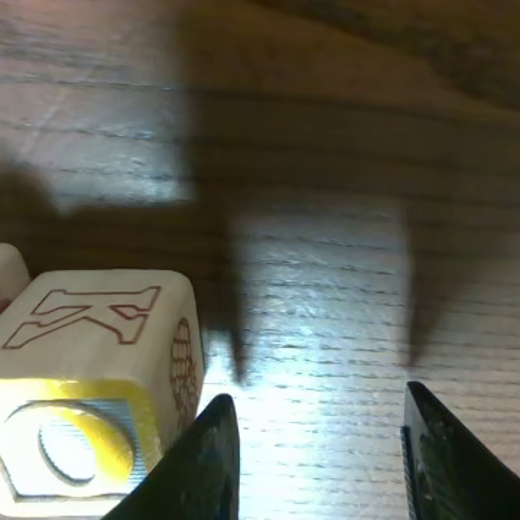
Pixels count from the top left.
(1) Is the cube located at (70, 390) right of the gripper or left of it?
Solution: left
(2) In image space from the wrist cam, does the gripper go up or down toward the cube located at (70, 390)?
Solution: up
